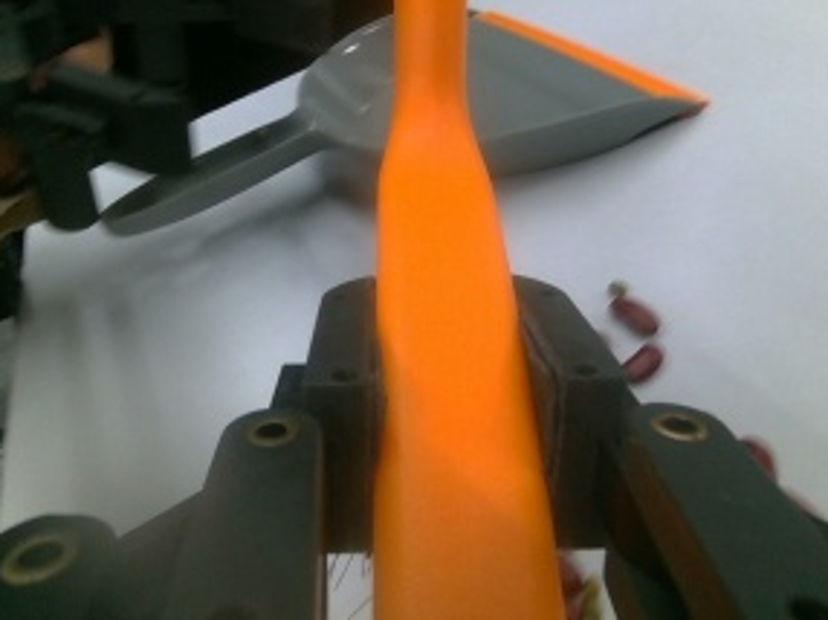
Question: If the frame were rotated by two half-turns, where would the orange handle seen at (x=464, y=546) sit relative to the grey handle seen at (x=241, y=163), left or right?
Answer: right

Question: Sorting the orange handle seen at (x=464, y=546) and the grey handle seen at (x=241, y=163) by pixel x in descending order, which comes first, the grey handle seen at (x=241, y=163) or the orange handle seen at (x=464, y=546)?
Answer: the orange handle

